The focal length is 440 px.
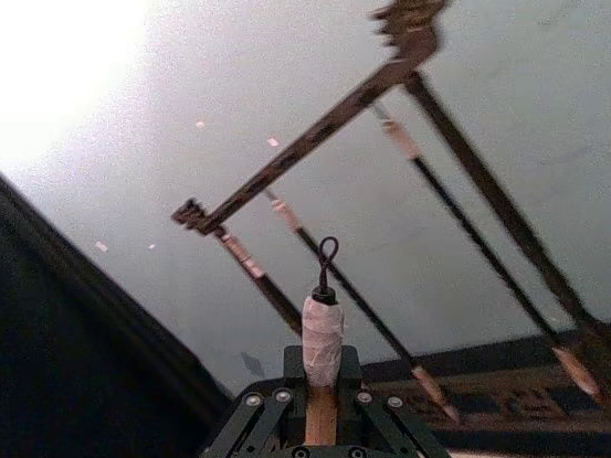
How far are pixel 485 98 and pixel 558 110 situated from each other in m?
0.058

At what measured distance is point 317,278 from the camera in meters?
0.645

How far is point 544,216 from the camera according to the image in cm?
41.5

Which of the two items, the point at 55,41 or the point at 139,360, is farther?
the point at 139,360

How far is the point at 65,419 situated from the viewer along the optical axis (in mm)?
885

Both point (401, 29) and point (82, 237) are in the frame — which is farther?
point (82, 237)

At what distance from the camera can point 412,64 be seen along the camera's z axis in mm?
230

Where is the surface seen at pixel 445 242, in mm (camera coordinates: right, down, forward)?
(158, 15, 491)

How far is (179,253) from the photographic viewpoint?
2.633 ft

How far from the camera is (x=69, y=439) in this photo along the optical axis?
34.41 inches

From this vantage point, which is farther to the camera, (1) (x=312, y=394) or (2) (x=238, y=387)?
(2) (x=238, y=387)

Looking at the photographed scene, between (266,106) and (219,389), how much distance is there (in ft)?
2.674

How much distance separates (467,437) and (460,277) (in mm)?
169

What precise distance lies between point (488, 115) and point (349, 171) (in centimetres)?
16.4

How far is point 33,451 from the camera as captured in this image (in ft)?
2.732

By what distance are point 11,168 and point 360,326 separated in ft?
2.776

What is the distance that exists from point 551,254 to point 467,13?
0.247m

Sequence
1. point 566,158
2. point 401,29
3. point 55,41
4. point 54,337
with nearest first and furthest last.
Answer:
point 401,29
point 566,158
point 55,41
point 54,337

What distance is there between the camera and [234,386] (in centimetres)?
105.1

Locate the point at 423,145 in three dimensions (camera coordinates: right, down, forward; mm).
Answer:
(118, -84, 433)

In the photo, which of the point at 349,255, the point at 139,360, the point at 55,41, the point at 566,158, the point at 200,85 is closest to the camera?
the point at 566,158

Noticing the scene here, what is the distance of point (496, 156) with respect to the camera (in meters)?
0.403

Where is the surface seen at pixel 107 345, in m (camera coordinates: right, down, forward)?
(-0.452, 0.268, 0.990)
